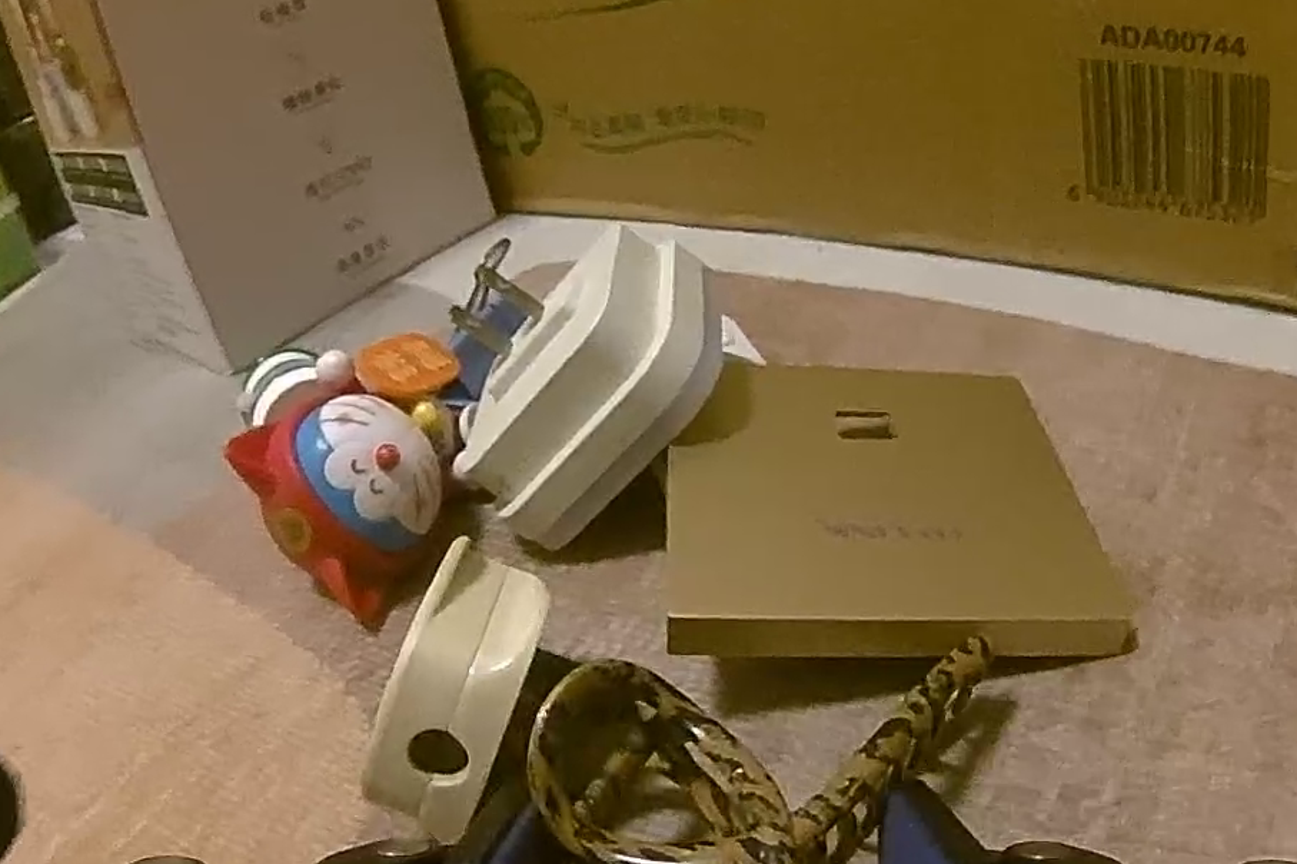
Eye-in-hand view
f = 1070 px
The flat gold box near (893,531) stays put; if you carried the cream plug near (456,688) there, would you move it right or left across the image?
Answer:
Right.
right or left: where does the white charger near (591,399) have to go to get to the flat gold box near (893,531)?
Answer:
Right.
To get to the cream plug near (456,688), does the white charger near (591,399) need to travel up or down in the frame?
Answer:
Down.
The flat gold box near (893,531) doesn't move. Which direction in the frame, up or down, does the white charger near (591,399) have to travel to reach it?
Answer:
Down.
